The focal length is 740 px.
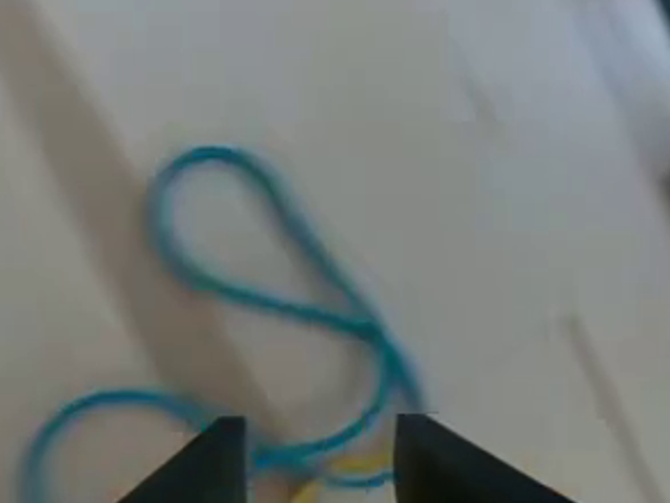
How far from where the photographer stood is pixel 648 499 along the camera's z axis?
16.9cm

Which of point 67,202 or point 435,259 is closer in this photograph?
point 67,202

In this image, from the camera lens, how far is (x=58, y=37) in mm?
142

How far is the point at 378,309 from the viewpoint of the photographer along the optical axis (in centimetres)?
15.5

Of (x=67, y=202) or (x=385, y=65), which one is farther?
(x=385, y=65)

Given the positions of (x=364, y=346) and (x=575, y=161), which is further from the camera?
(x=575, y=161)

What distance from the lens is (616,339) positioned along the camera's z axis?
0.171 meters

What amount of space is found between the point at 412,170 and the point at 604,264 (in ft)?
0.162

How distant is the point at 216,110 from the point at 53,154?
0.033 metres

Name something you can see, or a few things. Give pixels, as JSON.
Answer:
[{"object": "blue band", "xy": [280, 291]}]

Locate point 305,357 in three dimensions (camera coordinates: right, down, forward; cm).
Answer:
(-0.6, 2.2, 14.9)

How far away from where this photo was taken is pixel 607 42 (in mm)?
180

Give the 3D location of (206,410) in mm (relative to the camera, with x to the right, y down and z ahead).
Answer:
(-25, 31, 141)

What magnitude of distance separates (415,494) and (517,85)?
0.348 ft

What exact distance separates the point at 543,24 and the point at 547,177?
3.4cm

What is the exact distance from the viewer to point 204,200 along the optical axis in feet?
0.480

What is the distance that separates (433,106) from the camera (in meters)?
0.164

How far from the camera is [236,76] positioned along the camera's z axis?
0.497ft
